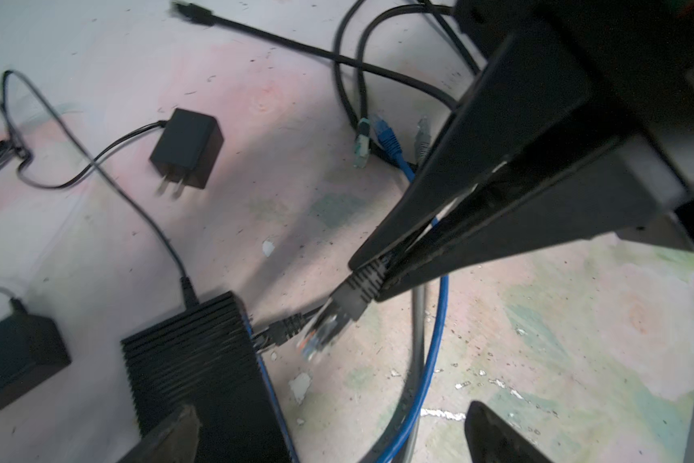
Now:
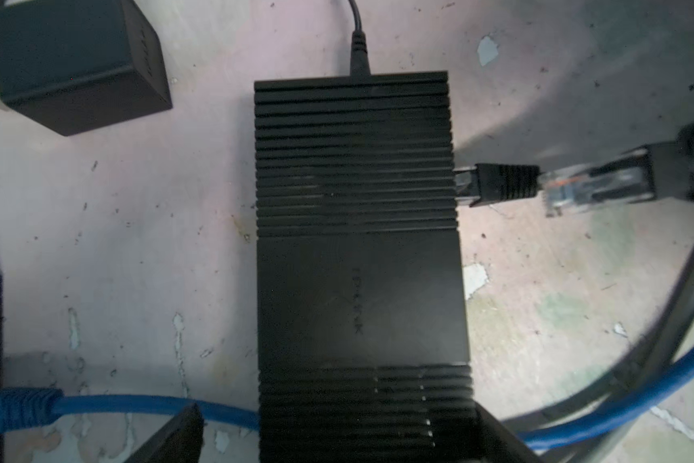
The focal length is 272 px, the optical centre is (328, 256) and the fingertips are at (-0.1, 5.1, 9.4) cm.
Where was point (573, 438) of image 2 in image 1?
[384, 462]
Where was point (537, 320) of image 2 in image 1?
[348, 391]
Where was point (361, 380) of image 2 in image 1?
out of view
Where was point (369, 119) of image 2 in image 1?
[194, 334]
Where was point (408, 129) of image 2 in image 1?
[218, 330]
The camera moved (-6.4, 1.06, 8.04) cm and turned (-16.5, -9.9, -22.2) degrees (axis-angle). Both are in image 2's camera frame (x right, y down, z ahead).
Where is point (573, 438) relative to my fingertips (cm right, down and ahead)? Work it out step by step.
In image 1: (384, 462)
Lens distortion: small
Corrected for the turn = (384, 462) rotated by (16.5, 9.9, 22.2) degrees = (362, 376)
Disparity in x = 362 - 573 = -211 px
Pixels from centre = 362 - 328 = 34 px
Depth = (focal length * move right - pixels from centre * move ahead) / disparity = (272 * (-6.4) - 34 * 8.04) / (-211) = (-1740.8 - 273.36) / (-211) = -2014.16 / (-211) = 9.5 cm
Right of the camera ≈ 8.7 cm
Down from the camera ≈ 5.9 cm
From the fingertips = (right, down, depth) - fingertips = (8.7, 5.9, 9.5) - (-0.1, 5.1, 9.4) = (8.8, 0.8, 0.1) cm
If I closed now, would that point be between the fingertips? no
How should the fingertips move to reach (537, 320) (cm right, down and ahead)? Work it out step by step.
In image 1: (348, 391)
Lens distortion: small
Corrected for the turn = (348, 391) rotated by (16.5, 9.9, 22.2) degrees = (357, 312)
Disparity in x = 357 - 537 = -180 px
Pixels from centre = 357 - 328 = 29 px
Depth = (focal length * move right - pixels from centre * move ahead) / disparity = (272 * (-6.4) - 29 * 8.04) / (-180) = (-1740.8 - 233.16) / (-180) = -1973.96 / (-180) = 11.0 cm
Right of the camera ≈ 8.5 cm
Down from the camera ≈ 2.4 cm
From the fingertips = (right, down, depth) - fingertips = (8.5, 2.4, 11.0) - (-0.1, 5.1, 9.4) = (8.6, -2.7, 1.6) cm
If I closed now, would that point be between the fingertips? no
